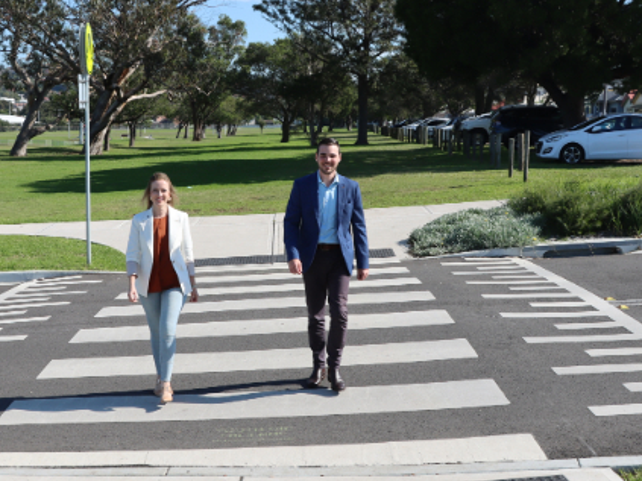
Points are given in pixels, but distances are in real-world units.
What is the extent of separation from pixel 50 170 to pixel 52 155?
1685 centimetres

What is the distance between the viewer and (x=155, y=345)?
6.97 metres

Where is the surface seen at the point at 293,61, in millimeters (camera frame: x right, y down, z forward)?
(-2166, -13858, 71137)

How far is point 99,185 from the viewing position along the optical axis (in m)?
29.5

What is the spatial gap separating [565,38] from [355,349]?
24.1 metres

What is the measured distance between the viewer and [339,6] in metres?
52.9

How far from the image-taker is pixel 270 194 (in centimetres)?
2327

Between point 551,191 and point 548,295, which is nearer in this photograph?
point 548,295

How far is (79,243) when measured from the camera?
50.9ft

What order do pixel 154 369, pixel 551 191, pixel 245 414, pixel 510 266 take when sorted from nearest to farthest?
pixel 245 414
pixel 154 369
pixel 510 266
pixel 551 191

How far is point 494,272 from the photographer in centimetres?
1178

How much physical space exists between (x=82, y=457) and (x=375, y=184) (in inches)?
764

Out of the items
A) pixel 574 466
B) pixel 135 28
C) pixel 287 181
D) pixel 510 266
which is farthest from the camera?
pixel 135 28

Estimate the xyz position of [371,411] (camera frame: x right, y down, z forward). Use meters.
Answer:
(0.37, 1.26, 6.70)

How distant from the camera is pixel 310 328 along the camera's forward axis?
7135 millimetres

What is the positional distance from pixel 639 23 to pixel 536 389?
85.2 ft

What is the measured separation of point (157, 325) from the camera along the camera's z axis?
6931 mm

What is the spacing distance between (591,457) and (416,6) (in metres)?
30.6

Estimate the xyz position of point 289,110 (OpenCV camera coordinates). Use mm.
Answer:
(-2667, -10712, 75323)

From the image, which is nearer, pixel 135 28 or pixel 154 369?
pixel 154 369

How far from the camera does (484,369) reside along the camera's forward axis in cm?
759

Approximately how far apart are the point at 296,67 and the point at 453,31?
3707 centimetres

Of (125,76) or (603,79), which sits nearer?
(603,79)
